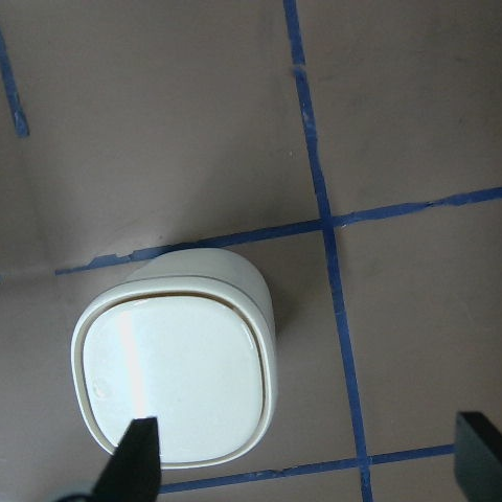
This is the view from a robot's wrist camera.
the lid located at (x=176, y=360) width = 116 mm
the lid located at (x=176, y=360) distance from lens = 306 mm
